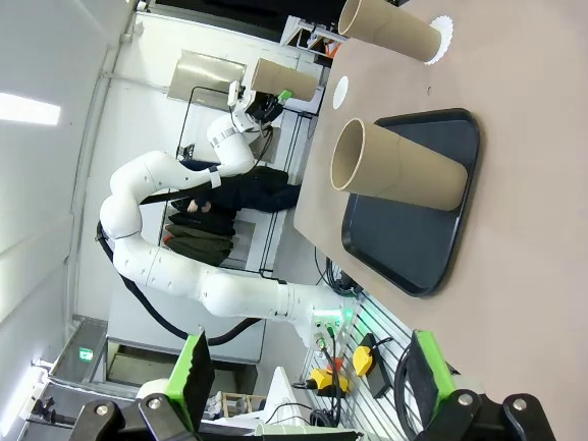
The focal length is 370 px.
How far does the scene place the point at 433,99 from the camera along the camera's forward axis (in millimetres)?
540

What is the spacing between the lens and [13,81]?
2.078 m

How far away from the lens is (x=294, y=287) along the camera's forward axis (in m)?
0.979

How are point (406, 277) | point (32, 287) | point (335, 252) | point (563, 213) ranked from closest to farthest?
point (563, 213), point (406, 277), point (335, 252), point (32, 287)

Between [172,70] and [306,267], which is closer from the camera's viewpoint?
[306,267]

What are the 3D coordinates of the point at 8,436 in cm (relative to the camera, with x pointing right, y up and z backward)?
(-278.6, -204.9, -233.2)

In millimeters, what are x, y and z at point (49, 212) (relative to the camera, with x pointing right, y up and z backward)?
(-2525, 106, -3240)

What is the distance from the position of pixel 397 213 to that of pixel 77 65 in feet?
12.387

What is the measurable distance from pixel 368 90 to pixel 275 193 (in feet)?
10.969

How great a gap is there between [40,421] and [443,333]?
4.055m

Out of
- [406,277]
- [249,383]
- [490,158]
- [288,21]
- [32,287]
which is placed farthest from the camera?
[249,383]

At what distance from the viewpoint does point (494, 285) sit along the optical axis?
357 mm

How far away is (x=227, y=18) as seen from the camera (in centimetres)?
410.8

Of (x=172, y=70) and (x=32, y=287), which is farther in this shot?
(x=172, y=70)

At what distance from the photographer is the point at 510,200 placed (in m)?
0.359

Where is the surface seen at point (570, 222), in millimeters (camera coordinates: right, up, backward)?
(258, 1, -278)

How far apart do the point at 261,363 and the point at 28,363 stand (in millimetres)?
2868

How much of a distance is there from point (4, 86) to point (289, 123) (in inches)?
122.34

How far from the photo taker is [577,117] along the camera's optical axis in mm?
279

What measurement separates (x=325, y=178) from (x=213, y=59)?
3729 mm

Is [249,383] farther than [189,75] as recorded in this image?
Yes

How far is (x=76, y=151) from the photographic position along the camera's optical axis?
142.89 inches

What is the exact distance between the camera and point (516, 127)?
0.363 m
